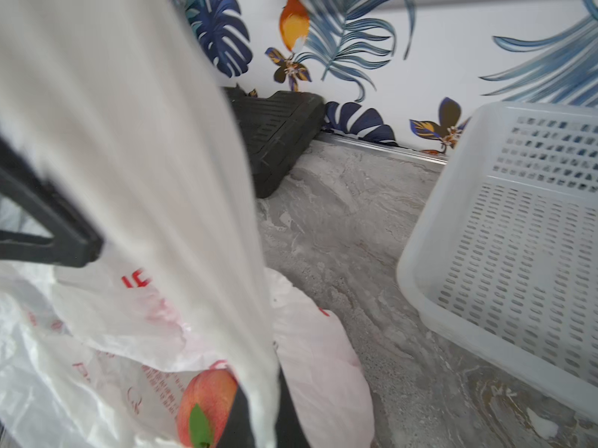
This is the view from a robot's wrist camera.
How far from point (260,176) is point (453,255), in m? It's about 0.315 m.
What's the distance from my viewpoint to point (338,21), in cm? Its depth is about 45.2 cm.
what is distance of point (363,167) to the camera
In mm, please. Depth: 520 mm.
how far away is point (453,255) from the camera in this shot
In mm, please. Maybe 385 mm.
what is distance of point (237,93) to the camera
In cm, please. Somewhere near 64.7 cm.
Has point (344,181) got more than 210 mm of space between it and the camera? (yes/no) yes
